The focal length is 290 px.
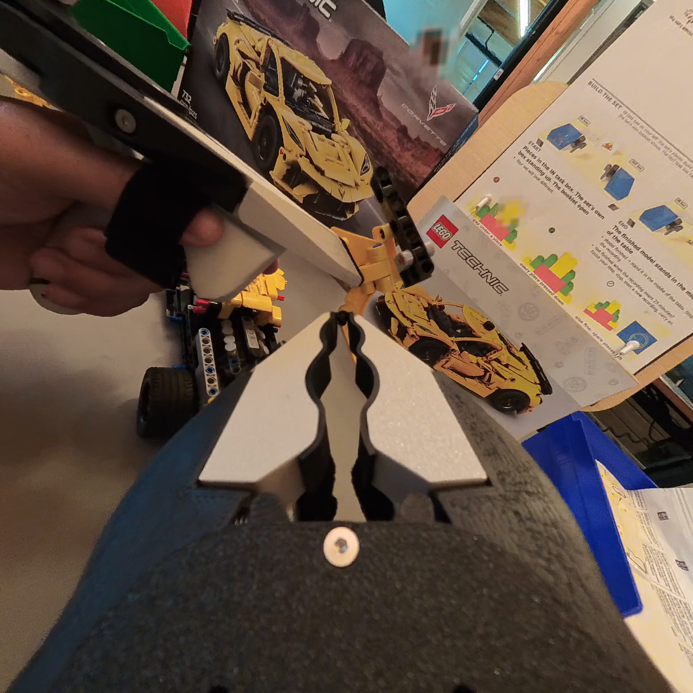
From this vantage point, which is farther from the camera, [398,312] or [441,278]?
[398,312]

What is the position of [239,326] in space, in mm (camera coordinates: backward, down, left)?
(-237, -16, 87)

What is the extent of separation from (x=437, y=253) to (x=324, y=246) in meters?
0.226

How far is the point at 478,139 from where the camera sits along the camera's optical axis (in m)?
0.343

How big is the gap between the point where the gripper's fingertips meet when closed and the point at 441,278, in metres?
0.214

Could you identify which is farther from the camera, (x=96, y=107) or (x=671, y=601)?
(x=671, y=601)

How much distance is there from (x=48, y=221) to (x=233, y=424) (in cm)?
13.0

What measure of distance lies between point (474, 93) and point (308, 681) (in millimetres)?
4850

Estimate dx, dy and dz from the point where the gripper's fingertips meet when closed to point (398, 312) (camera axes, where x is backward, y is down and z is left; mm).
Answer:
(-207, -27, -65)

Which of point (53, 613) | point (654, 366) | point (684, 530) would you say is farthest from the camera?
point (684, 530)

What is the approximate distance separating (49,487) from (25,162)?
0.154m

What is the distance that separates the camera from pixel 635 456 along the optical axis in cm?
176.7

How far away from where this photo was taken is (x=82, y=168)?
0.323ft

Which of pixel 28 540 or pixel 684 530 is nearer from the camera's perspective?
pixel 28 540

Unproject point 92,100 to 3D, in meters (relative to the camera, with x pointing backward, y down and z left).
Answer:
(-0.085, -0.072, 0.074)

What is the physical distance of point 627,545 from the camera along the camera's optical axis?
1.137ft

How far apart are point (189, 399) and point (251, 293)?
0.294 feet

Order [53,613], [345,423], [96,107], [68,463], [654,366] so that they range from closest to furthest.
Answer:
[96,107] → [53,613] → [68,463] → [345,423] → [654,366]

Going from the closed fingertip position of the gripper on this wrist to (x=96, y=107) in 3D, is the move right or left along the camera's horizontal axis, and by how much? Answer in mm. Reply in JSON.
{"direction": "left", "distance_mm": 73}

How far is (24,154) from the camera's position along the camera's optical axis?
0.094 metres

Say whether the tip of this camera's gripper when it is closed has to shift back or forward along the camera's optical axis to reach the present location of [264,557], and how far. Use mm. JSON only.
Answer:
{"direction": "back", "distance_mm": 104}

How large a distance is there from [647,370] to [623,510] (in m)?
0.203

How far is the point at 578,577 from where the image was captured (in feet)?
0.161

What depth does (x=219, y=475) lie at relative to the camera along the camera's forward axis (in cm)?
6.5

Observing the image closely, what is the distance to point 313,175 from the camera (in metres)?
0.419

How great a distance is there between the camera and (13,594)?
0.127 metres

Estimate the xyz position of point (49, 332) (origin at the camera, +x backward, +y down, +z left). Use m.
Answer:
(-0.193, -0.009, 0.198)
